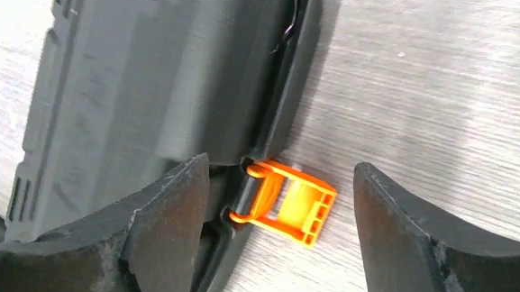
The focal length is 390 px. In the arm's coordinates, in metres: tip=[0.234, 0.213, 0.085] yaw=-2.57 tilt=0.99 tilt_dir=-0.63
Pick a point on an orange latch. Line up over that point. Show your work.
Orange latch: at (309, 199)
Going straight down, the gripper lands at: (345, 157)
Offset right in the picture ≈ -0.017 m
Offset up in the picture ≈ -0.023 m
Picture right, in the arm's axes = (cos(yaw), sin(yaw)) = (cos(-2.57), sin(-2.57)) = (-0.841, -0.541)
Picture up, in the arm's axes = (-sin(yaw), cos(yaw)) = (0.541, -0.841)
Move = offset right × picture right + offset up × picture up = -0.017 × (-0.841, -0.541) + (-0.023) × (0.541, -0.841) = (0.002, 0.029) m
Target = tip + move = (0.234, 0.213) + (0.002, 0.029) = (0.236, 0.242) m
Distance to move = √(0.002² + 0.029²) = 0.029 m
Lined up before moving (within 0.02 m)? 0.029 ≥ 0.02, so no
